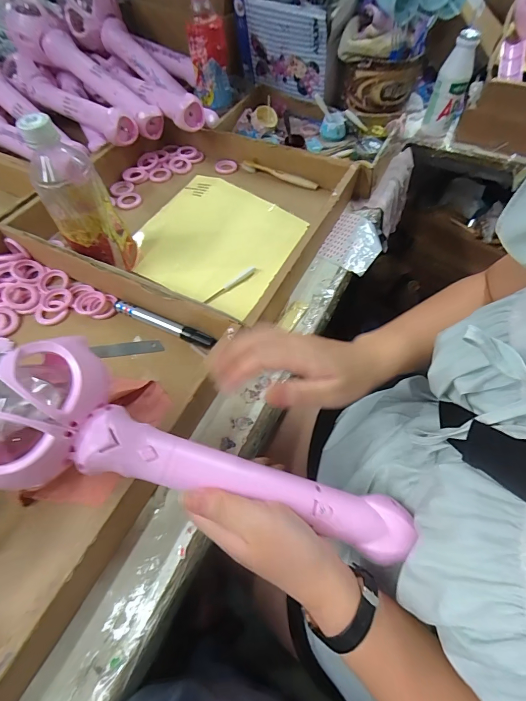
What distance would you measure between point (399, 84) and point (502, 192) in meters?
0.43

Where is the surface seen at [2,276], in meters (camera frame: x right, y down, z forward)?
(-0.334, -0.095, 0.447)

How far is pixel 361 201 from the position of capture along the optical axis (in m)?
0.55

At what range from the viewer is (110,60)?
2.044 ft

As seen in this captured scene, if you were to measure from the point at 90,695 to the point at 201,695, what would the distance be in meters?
0.09

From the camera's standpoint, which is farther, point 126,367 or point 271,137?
point 271,137

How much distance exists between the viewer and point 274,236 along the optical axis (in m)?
0.50

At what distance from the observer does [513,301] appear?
0.25 metres

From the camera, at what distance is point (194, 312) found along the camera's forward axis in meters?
0.38

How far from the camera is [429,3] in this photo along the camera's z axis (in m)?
0.52

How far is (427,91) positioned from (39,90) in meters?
0.73

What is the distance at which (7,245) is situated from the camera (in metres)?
0.47

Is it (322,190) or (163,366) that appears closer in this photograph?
(163,366)

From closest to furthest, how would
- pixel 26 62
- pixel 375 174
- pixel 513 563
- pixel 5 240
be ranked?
pixel 513 563, pixel 5 240, pixel 375 174, pixel 26 62

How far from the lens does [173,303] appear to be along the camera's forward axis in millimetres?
388

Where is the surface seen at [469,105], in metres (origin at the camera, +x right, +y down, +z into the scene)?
(0.376, -0.447, 0.634)

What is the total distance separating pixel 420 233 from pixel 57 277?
2.727ft

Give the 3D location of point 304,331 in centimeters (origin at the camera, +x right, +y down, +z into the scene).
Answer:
(5.2, -2.3, 43.2)

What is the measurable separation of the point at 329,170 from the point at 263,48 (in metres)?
0.28

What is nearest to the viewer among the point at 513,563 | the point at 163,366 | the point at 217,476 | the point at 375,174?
the point at 513,563

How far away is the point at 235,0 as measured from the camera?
575 millimetres

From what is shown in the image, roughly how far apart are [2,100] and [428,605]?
86.3 centimetres

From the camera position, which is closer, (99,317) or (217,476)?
(217,476)
